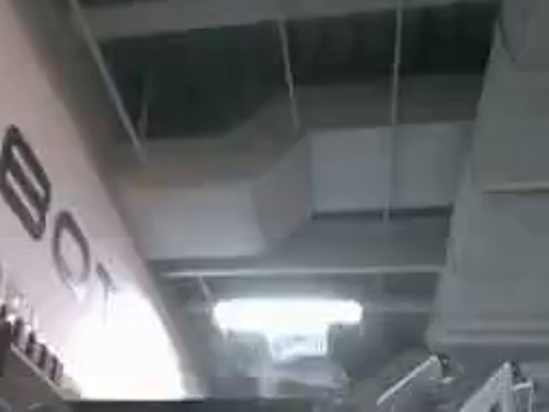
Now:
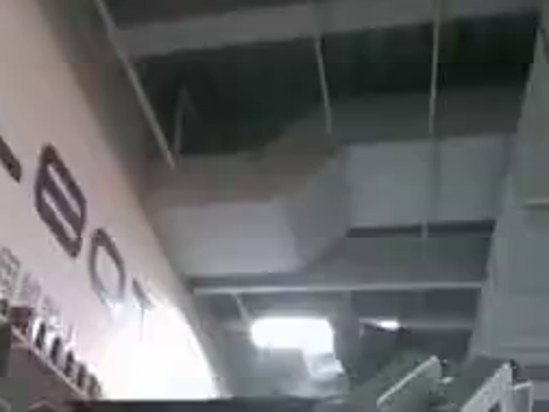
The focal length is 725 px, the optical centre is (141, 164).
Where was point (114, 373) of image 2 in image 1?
[77, 356]
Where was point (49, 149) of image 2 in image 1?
[13, 130]
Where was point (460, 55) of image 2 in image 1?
[423, 43]
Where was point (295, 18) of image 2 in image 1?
[260, 3]
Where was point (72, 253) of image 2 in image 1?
[36, 235]
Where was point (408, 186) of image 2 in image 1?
[369, 171]
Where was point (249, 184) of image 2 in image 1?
[213, 167]
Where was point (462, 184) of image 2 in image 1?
[422, 170]
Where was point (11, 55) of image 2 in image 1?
out of view
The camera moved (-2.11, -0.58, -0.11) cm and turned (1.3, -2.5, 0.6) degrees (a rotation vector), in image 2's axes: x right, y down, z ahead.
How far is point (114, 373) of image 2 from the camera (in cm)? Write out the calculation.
In image 1: (77, 356)
Lens distortion: small
Without the rotation = (77, 356) rotated by (-1.3, 2.5, -0.6) degrees = (111, 374)
Parallax in x = 111 - 114 = -3 px, too small to triangulate
Estimated depth ≈ 455.8 cm
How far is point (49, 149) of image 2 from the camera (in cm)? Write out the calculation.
In image 1: (13, 130)
Lens distortion: small
Without the rotation = (13, 130) rotated by (-1.3, 2.5, -0.6) degrees = (45, 148)
Parallax in x = 45 - 49 = -4 px, too small to triangulate
Estimated depth ≈ 384.9 cm
